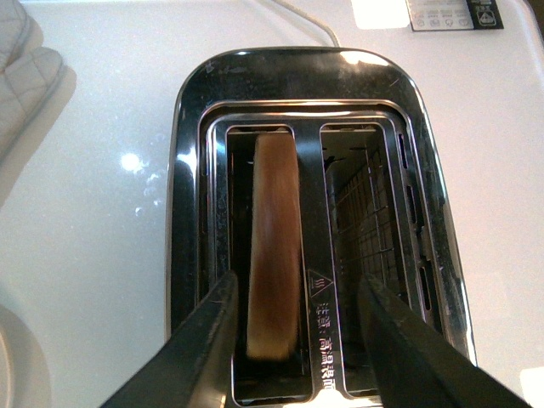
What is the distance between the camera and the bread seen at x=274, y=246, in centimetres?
15.6 cm or so.
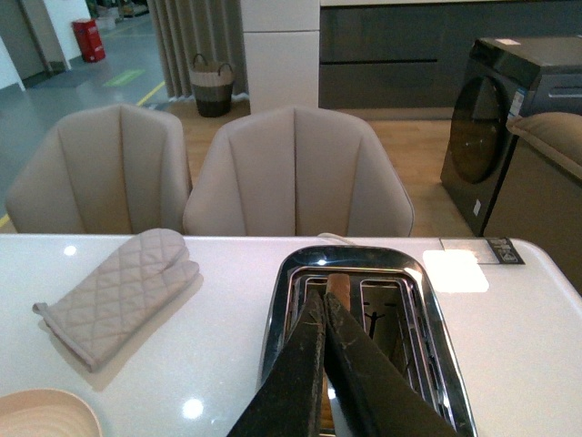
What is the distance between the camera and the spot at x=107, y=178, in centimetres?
92.0 cm or so.
